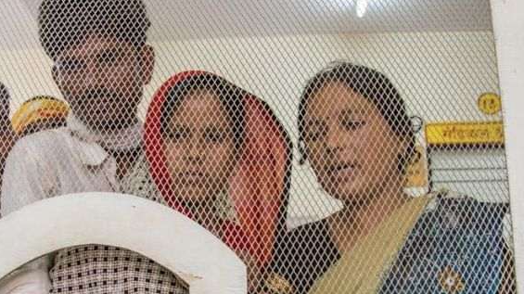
Can you tell how far the white arch @ (140, 238) is from the camera? [m] Roughly is fine. Leave out the unit.

1.2

How far does the camera sit from the red cloth @ (247, 176)? [m] Roughly is fine. Leave out the unit.

1.3

